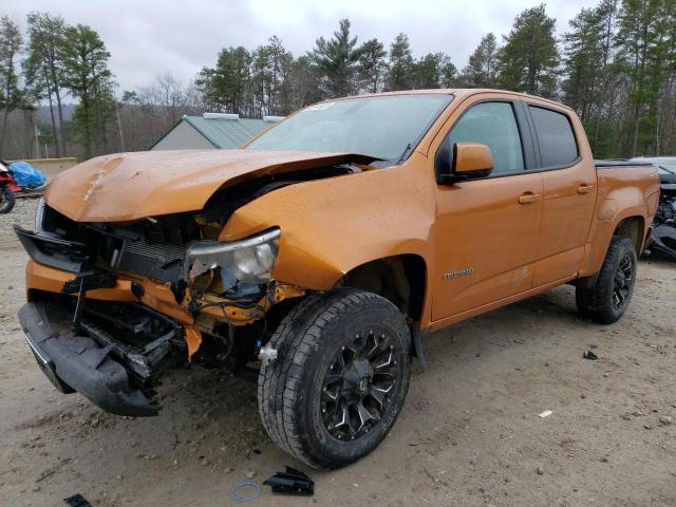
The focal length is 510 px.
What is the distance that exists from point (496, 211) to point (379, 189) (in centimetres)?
102

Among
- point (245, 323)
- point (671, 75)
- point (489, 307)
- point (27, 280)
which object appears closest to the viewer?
point (245, 323)

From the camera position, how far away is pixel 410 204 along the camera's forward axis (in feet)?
8.82

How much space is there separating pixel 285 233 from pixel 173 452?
4.75ft

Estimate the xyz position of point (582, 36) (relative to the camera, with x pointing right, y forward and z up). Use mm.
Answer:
(19583, 40844, 17384)

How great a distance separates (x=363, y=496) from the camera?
7.73ft

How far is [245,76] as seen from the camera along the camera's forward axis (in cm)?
5125

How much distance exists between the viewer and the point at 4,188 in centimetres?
1274

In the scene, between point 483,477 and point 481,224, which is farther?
point 481,224

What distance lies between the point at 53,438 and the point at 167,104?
58.5 meters

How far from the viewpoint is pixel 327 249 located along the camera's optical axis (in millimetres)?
2217

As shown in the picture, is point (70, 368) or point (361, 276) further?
point (361, 276)

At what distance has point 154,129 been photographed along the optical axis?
55969mm

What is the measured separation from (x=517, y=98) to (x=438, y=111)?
3.18 ft

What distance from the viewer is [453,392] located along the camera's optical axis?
3.43 m

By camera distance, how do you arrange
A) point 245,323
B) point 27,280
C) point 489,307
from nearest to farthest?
point 245,323 → point 27,280 → point 489,307

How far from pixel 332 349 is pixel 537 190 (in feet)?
6.83

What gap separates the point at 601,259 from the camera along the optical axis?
4.48 meters

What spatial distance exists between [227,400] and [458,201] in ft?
6.20

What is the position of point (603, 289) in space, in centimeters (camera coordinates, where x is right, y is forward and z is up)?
(239, 460, -33)

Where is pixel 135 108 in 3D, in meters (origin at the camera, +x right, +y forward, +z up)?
(-22.64, 57.09, 16.26)

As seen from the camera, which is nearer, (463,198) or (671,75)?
(463,198)

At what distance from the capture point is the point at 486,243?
125 inches
